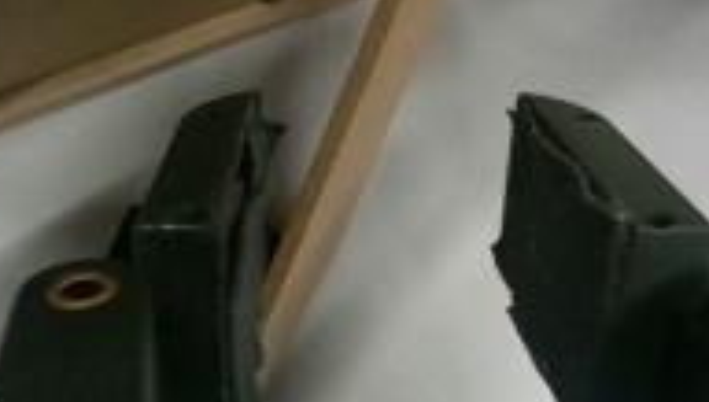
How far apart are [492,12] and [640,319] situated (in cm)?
12.5

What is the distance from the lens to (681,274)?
6.7cm

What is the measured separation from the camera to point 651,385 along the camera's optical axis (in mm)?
71

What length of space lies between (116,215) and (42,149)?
0.018m

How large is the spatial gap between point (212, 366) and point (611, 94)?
13.4cm

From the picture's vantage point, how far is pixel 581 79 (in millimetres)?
180

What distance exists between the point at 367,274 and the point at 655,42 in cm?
10.0

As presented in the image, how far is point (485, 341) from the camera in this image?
143 mm

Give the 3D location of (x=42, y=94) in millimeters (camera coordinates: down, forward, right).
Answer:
(-18, 131, -52)

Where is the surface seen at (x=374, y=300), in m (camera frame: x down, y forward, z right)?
(0.017, 0.140, 0.003)

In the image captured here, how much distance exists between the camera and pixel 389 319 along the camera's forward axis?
14.0cm

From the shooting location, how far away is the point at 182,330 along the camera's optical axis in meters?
0.071

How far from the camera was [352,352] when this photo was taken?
0.443 ft

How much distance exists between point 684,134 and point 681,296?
12.4 centimetres

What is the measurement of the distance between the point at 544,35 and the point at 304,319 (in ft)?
0.299

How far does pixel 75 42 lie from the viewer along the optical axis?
4.52 inches

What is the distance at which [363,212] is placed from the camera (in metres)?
0.148

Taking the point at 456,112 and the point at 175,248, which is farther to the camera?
the point at 456,112

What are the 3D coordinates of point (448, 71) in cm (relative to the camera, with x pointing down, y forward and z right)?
(-2.8, 17.0, 2.0)
